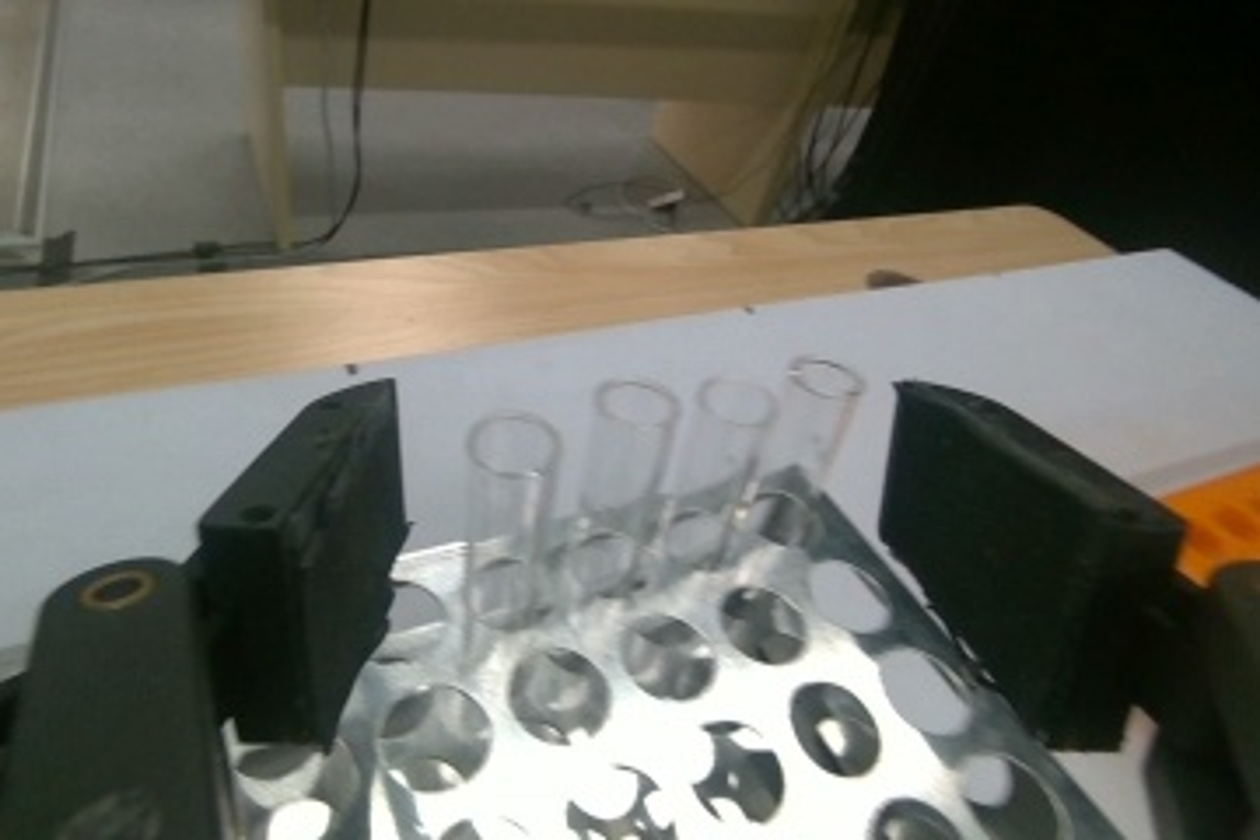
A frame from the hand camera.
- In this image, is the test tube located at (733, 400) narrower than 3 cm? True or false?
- true
